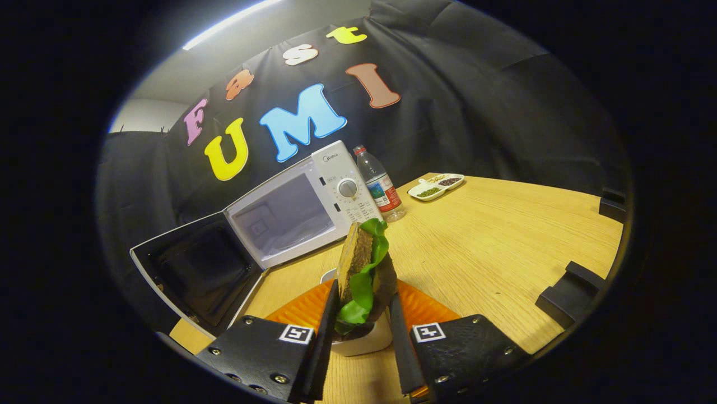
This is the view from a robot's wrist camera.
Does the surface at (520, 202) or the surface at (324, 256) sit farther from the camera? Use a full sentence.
In terms of distance to the camera, between the surface at (520, 202) and the surface at (324, 256) the larger belongs to the surface at (324, 256).

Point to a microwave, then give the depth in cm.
(291, 216), 48.1 cm

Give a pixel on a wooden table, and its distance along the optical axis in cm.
(504, 252), 17.8 cm

